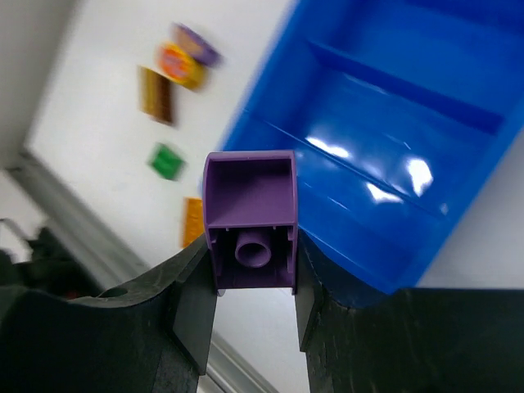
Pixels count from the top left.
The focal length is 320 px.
If we keep only the pixel columns to the left of the green brick at (x=168, y=164)'s center, is the purple lego at (x=250, y=186)'s center kept? -> no
If the purple lego at (x=250, y=186) were stacked directly on top of the green brick at (x=168, y=164), which way would the purple lego at (x=250, y=186) have to shift sideways in the image: right or left? -> left
After exchanging the positions of the purple lego at (x=250, y=186) and the green brick at (x=168, y=164), would the camera see the green brick at (x=168, y=164) as the more distant of the two? -> no
